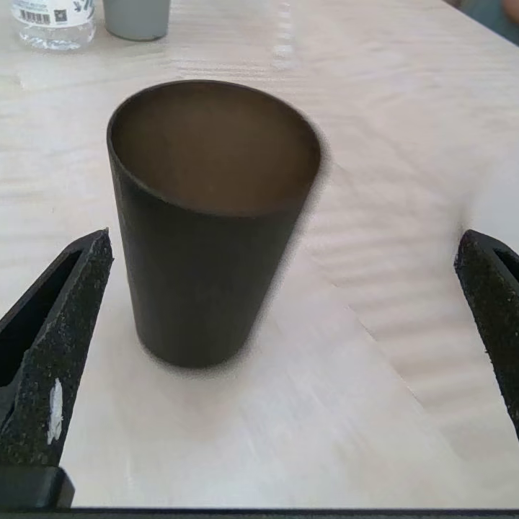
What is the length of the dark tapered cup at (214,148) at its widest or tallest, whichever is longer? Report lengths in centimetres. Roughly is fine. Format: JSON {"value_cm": 12}
